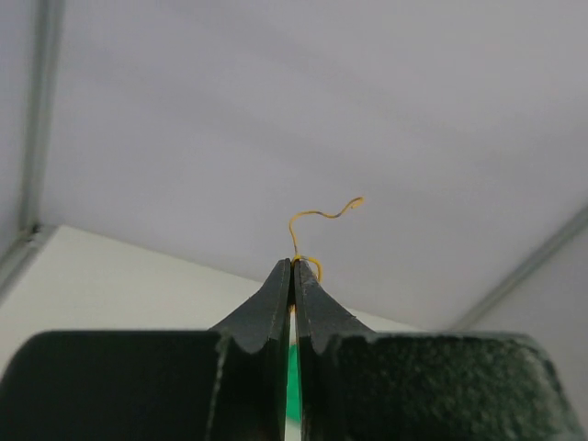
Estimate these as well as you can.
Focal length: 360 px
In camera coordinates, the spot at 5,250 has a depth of 28.3 in.
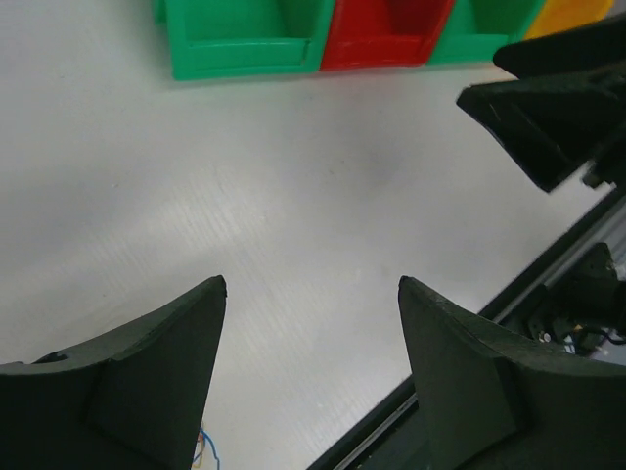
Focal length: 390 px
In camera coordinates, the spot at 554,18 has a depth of 18.5 in.
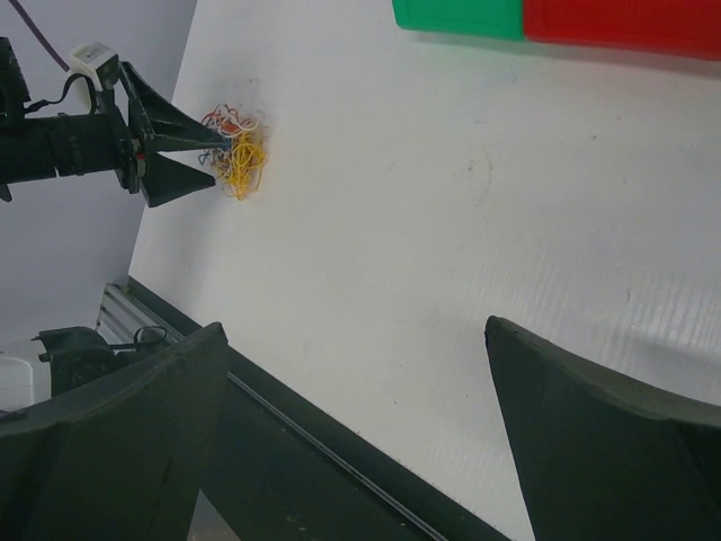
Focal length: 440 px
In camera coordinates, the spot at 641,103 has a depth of 10.2 in.
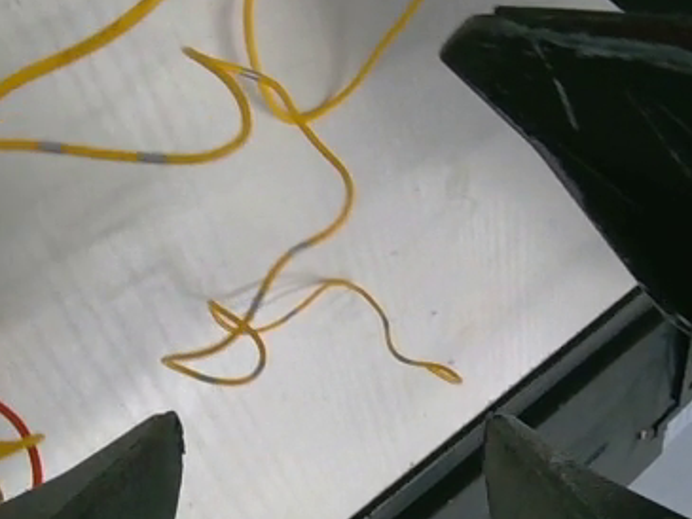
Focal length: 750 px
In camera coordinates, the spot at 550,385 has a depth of 13.5 in.
